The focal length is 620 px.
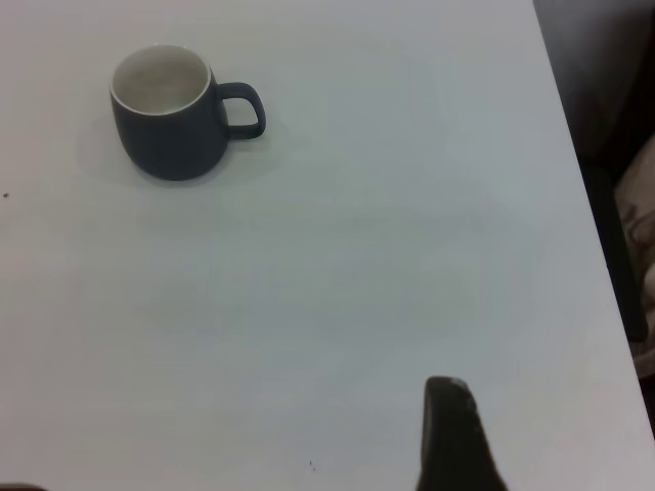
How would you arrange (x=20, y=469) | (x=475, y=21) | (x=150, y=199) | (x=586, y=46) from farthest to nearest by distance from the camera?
1. (x=586, y=46)
2. (x=475, y=21)
3. (x=150, y=199)
4. (x=20, y=469)

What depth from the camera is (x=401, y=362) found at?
0.482m

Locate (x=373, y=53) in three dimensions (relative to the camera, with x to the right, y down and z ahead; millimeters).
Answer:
(53, -206, 651)

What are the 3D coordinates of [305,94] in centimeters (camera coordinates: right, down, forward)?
(-1.6, -15.6, 62.1)

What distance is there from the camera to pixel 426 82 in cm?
63.1

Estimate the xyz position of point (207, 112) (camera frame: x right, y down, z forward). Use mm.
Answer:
(-95, -116, 519)

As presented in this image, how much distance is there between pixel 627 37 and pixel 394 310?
0.670 metres

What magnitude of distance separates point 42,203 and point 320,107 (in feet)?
0.887

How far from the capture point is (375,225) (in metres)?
0.545

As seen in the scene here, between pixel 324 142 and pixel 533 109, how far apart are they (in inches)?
8.22

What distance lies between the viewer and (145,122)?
50.0cm

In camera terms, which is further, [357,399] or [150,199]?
[150,199]

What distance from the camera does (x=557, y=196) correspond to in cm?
56.2

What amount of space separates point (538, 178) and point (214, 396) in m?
0.346

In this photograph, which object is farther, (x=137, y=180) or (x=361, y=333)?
(x=137, y=180)

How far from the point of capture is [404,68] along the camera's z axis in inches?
25.25

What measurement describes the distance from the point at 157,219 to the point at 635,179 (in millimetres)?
667

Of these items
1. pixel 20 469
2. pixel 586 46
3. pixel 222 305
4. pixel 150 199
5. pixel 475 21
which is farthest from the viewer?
pixel 586 46

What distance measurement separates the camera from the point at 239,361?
481mm

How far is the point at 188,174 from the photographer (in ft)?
1.841

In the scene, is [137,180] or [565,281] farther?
[137,180]

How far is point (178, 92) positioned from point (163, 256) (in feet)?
0.468

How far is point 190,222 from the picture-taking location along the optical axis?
54.4 centimetres
